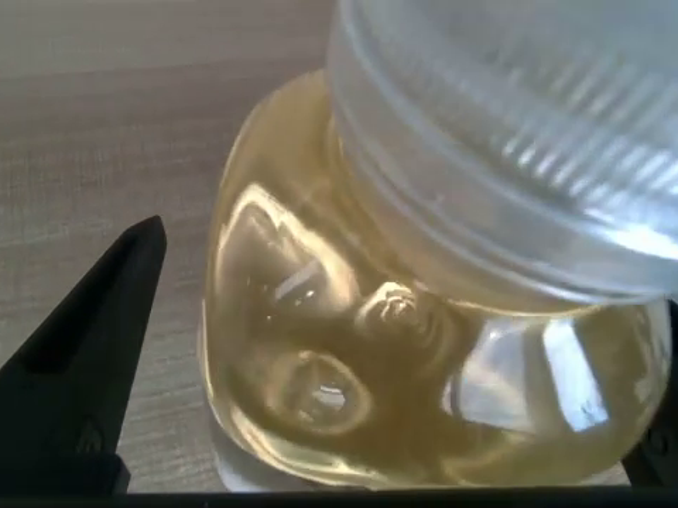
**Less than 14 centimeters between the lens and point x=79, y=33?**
Nope.

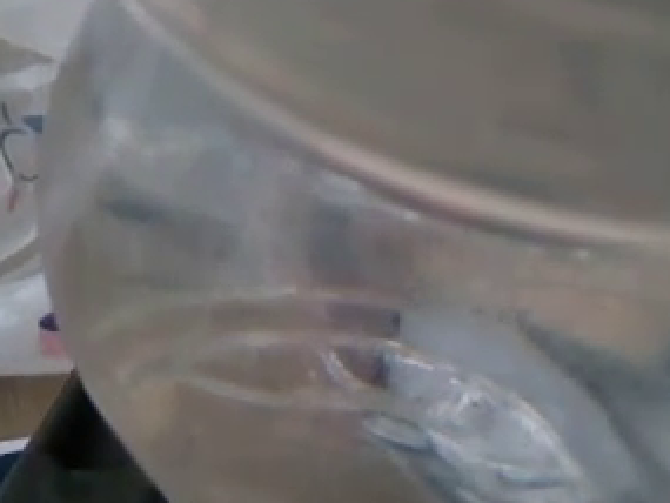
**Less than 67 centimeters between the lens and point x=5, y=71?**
Yep.

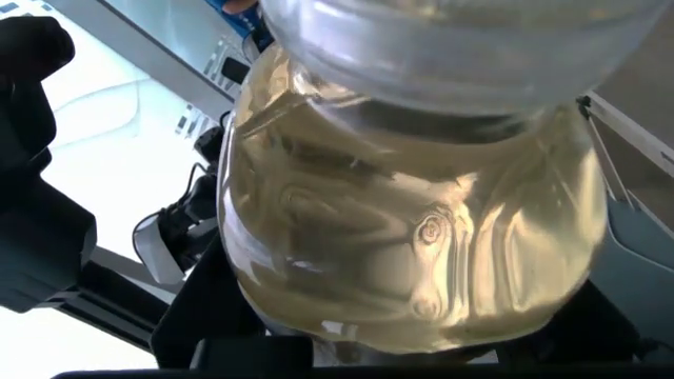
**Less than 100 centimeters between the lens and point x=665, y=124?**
Yep.

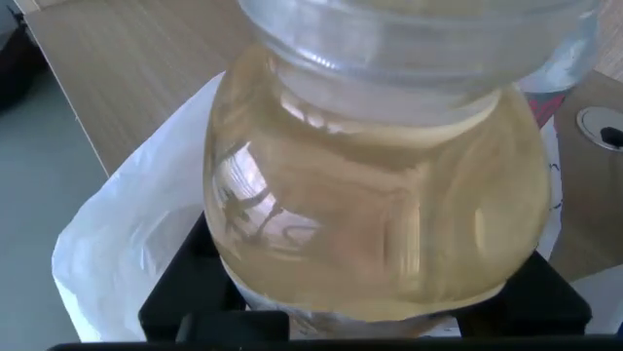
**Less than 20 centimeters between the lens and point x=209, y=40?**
Nope.

